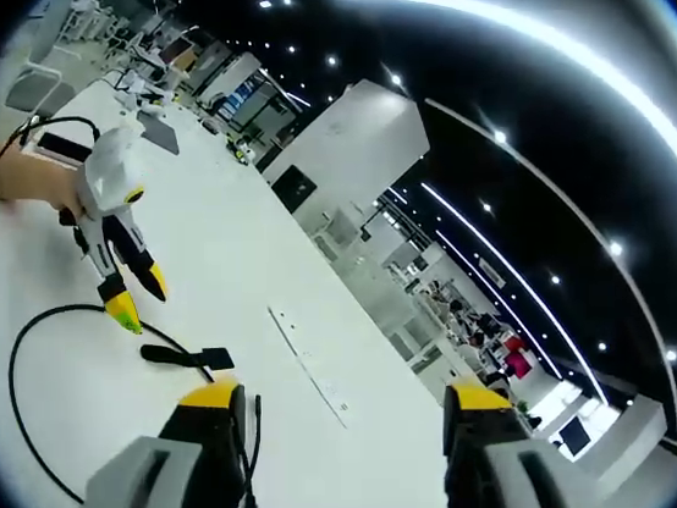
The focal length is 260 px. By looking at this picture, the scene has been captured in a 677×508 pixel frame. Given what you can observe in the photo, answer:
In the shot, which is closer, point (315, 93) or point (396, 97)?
point (396, 97)

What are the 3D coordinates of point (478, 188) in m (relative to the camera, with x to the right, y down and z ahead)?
(2.308, -1.100, 3.722)

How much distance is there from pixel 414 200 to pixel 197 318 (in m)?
5.184

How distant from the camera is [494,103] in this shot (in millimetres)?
2081

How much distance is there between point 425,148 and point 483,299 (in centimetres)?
324.7

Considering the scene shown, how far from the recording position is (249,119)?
4.649 metres

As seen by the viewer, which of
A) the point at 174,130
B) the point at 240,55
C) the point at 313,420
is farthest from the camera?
the point at 240,55

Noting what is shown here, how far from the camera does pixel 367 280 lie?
123.8cm

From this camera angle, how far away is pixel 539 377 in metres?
4.107

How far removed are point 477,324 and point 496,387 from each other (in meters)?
1.945

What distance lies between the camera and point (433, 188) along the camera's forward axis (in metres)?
4.765

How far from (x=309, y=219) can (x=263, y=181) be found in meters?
1.649

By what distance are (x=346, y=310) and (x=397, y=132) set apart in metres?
2.914

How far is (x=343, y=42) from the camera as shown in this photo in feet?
9.745

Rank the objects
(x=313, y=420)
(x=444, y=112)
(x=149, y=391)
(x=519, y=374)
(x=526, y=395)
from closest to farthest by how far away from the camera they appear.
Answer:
(x=149, y=391)
(x=313, y=420)
(x=444, y=112)
(x=519, y=374)
(x=526, y=395)

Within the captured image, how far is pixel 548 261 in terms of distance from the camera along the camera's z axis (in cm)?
325.1

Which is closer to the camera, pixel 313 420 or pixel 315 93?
pixel 313 420

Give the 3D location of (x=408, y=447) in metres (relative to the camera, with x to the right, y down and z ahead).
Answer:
(0.162, 0.447, 0.456)

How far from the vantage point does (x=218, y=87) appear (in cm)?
457.0

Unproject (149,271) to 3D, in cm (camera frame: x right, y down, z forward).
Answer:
(-22.8, 1.9, 25.0)

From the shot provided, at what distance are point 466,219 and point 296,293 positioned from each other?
15.140ft

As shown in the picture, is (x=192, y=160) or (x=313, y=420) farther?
(x=192, y=160)

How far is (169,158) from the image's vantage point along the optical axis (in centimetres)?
63.7
